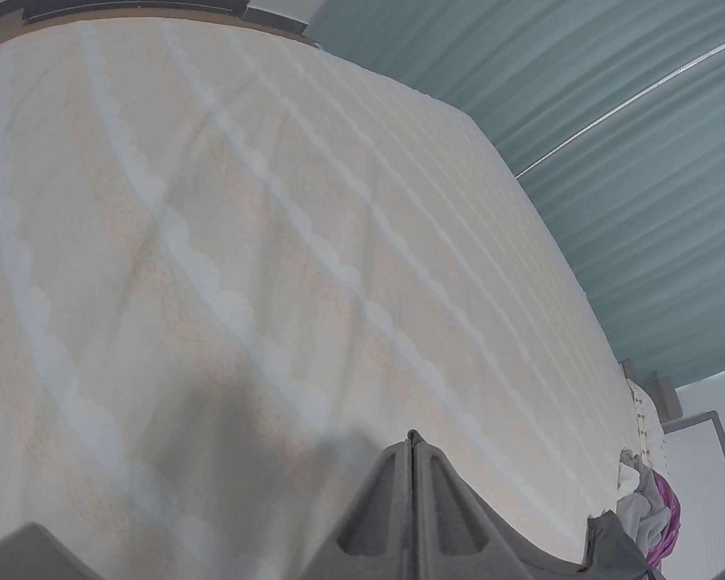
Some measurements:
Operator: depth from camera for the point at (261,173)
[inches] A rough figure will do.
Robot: about 7 in
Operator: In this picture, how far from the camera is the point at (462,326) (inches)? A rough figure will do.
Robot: about 9 in
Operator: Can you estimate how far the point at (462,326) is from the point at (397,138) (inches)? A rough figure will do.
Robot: about 11 in
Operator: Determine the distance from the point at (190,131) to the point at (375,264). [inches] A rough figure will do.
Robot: about 6 in
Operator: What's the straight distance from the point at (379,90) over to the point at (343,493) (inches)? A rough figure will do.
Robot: about 21 in
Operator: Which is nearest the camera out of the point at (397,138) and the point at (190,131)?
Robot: the point at (190,131)
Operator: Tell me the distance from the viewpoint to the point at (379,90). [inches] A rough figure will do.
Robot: about 17 in
